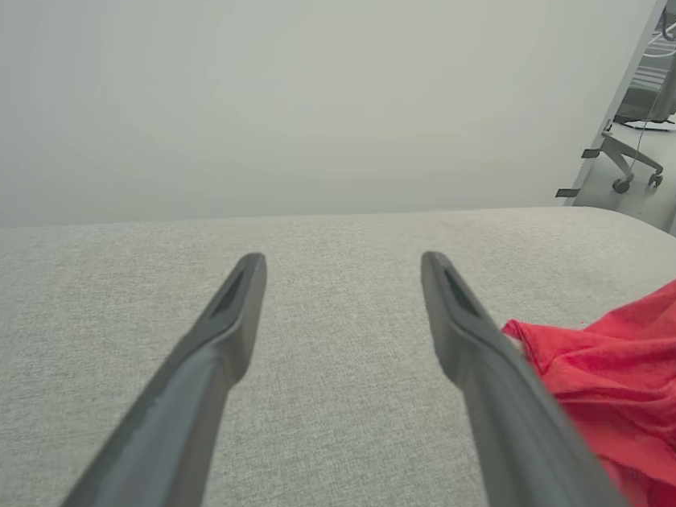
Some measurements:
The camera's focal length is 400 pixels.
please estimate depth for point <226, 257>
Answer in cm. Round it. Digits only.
34
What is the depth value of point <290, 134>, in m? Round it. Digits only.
0.61
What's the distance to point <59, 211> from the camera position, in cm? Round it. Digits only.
57
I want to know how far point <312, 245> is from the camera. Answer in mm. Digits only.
378
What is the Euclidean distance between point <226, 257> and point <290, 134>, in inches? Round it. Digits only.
13
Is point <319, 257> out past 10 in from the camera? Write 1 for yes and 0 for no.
1
